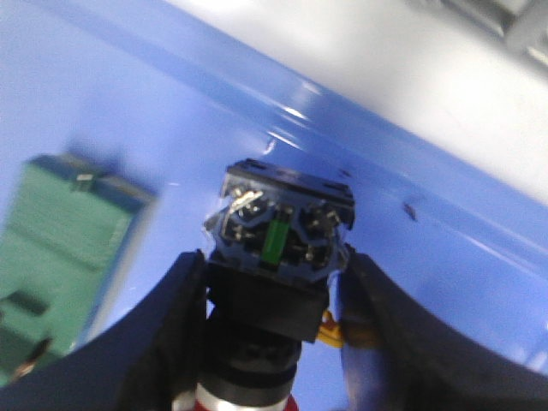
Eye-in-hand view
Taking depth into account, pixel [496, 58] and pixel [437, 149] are 5.2 cm apart.
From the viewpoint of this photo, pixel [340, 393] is 19.7 cm away.
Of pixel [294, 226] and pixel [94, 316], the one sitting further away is pixel [94, 316].
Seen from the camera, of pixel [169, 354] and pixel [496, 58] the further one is pixel [496, 58].
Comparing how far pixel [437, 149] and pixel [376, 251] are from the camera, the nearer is pixel [437, 149].
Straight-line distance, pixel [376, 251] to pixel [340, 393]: 7.1 cm.
